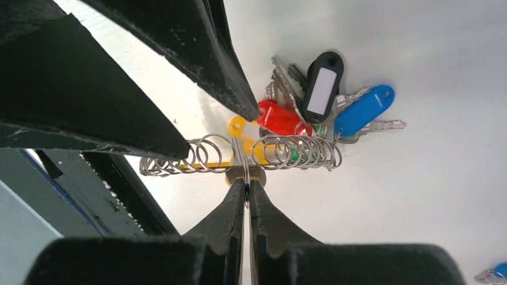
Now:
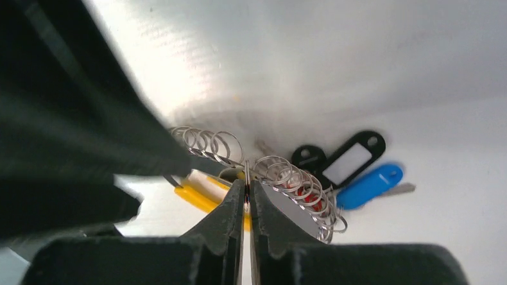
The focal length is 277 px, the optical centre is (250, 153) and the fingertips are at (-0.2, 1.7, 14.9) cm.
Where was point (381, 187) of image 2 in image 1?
[376, 109]
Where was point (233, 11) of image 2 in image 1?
out of view
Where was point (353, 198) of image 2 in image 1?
[351, 121]
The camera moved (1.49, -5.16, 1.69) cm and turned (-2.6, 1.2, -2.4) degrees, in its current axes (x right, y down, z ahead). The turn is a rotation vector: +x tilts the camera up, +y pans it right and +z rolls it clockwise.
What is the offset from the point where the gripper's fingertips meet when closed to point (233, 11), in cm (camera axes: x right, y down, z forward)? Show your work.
Match in image 1: out of view, so can't triangulate
Depth ~ 13.3 cm
Right of the camera = (x - centre x) * depth / focal length = (233 - 250) * 13.3 / 277 = -0.8 cm
Down from the camera = (y - centre y) * depth / focal length = (11 - 153) * 13.3 / 277 = -6.8 cm
Offset = (right, down, depth) - fingertips = (-0.8, -6.8, 13.3) - (-0.2, 1.7, 14.9) = (-0.6, -8.5, -1.6) cm
Between the fingers? no
